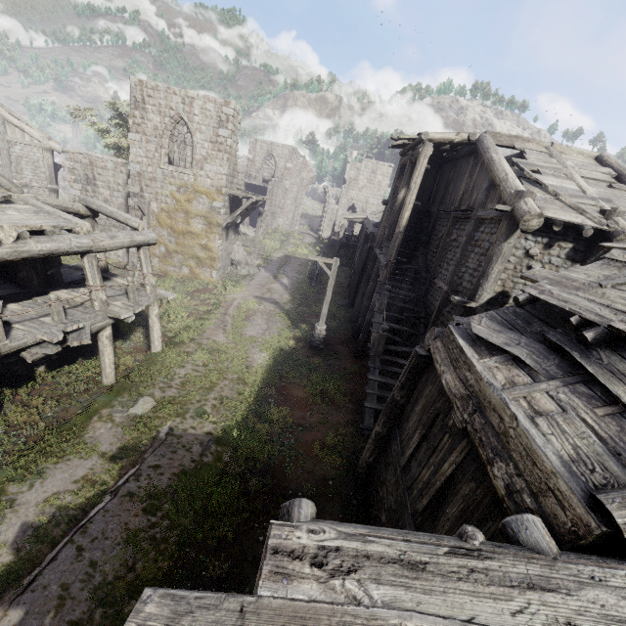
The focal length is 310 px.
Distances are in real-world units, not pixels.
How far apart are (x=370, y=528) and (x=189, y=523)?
6.39 m

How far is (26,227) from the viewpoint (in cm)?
780

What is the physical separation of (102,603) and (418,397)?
6.93 metres

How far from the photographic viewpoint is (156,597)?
6.64ft

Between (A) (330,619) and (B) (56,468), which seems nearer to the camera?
(A) (330,619)

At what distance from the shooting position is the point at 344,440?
34.3 ft

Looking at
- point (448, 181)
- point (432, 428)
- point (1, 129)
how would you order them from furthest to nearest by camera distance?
1. point (1, 129)
2. point (448, 181)
3. point (432, 428)

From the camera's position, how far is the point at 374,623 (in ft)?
6.15

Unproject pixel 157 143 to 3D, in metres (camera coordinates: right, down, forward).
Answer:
(-9.54, -10.45, 19.27)

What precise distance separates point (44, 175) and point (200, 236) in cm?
1474

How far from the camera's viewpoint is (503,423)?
3.95 meters

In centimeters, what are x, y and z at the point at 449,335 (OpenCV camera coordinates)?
(271, 46, 622)

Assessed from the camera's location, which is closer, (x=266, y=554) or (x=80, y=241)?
(x=266, y=554)

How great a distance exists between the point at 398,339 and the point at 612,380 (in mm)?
9549

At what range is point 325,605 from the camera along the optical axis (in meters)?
1.95

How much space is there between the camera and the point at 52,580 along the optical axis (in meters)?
5.62

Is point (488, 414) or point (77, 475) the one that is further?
point (77, 475)

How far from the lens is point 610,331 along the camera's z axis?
4.15 m

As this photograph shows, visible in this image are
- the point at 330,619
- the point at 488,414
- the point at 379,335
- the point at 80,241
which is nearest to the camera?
the point at 330,619

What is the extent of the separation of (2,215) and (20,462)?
611 centimetres

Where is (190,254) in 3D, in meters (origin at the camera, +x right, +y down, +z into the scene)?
(-8.44, -4.00, 21.53)

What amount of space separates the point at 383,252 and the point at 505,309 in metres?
9.87

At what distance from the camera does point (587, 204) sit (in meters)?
9.27
